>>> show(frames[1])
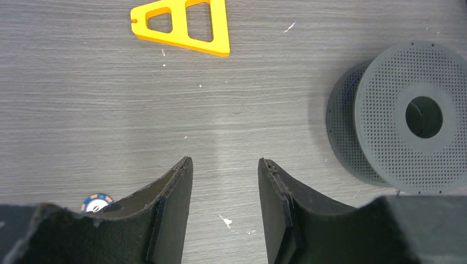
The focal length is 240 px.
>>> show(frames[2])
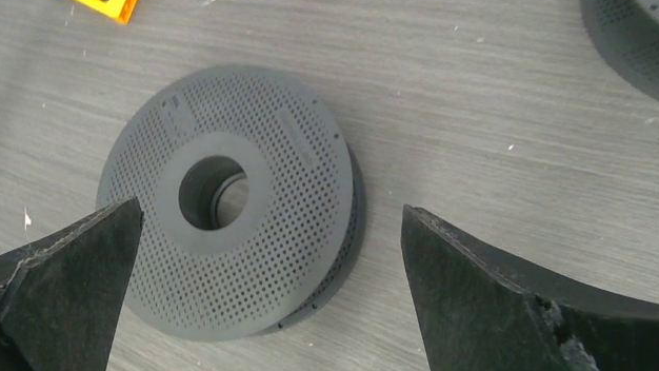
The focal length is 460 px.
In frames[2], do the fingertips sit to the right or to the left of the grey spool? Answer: right
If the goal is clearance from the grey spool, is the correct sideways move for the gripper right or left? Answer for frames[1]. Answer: left
